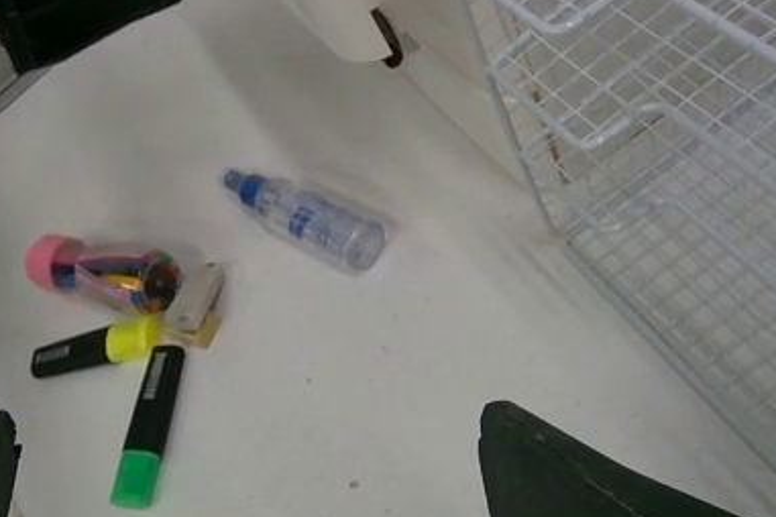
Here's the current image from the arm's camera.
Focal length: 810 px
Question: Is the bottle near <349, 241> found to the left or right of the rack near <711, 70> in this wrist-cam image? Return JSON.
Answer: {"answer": "left"}

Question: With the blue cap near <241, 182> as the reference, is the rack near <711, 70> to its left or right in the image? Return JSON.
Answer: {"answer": "right"}

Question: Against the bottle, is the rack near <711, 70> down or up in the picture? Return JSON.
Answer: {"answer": "up"}

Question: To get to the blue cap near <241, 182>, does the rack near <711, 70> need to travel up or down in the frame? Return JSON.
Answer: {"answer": "down"}

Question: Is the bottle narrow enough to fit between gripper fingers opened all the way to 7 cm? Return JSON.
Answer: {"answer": true}

